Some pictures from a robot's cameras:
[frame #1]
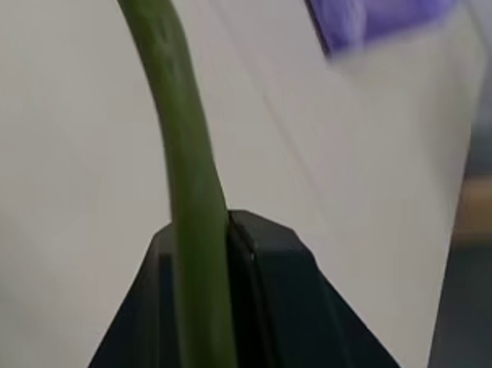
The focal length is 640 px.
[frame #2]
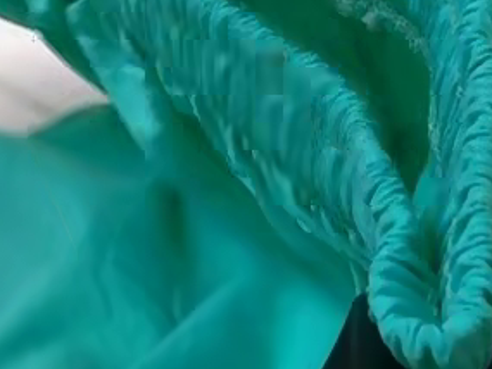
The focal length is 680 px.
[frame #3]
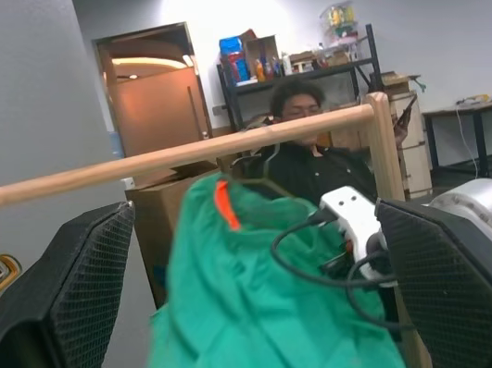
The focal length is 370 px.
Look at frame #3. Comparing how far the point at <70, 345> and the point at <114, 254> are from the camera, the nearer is the point at <70, 345>.
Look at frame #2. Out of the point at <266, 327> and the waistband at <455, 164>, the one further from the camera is the point at <266, 327>.
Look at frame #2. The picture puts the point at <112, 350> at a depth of 18 centimeters.
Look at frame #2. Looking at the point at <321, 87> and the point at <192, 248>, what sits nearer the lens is the point at <321, 87>.
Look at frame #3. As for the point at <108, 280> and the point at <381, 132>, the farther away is the point at <381, 132>.
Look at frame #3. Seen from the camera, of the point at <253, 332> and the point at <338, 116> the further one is the point at <338, 116>.
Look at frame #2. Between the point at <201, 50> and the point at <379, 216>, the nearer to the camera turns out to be the point at <379, 216>.
